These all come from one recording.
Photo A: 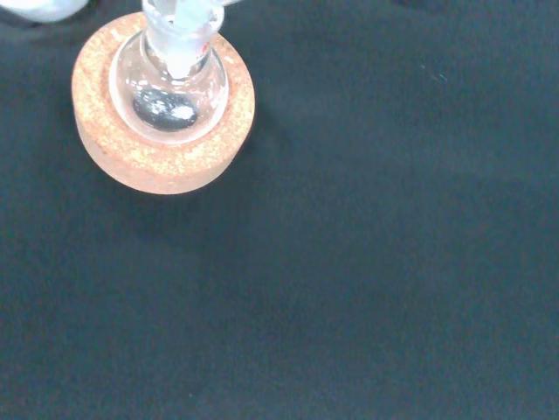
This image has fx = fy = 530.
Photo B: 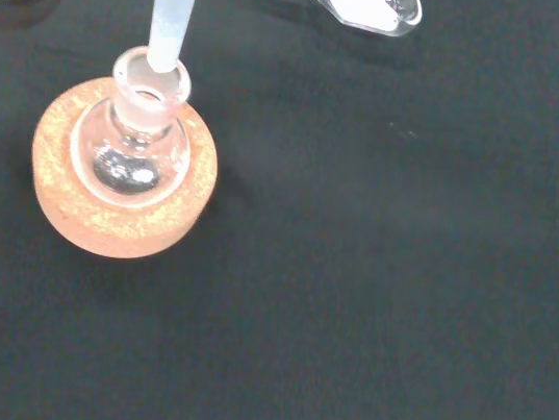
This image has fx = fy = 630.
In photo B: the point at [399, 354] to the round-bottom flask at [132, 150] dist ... 16.7 cm.
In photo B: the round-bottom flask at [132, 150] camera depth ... 25.6 cm.
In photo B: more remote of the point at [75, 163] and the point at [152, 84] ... The point at [75, 163].
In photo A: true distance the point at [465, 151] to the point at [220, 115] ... 15.4 cm.
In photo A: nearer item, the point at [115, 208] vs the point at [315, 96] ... The point at [115, 208].
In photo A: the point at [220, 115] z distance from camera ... 23.4 cm.
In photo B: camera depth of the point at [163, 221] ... 27.2 cm.
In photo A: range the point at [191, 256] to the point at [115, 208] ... 4.1 cm.
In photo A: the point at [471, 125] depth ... 31.7 cm.
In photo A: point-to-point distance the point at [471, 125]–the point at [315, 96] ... 9.8 cm.
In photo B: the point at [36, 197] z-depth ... 28.8 cm.
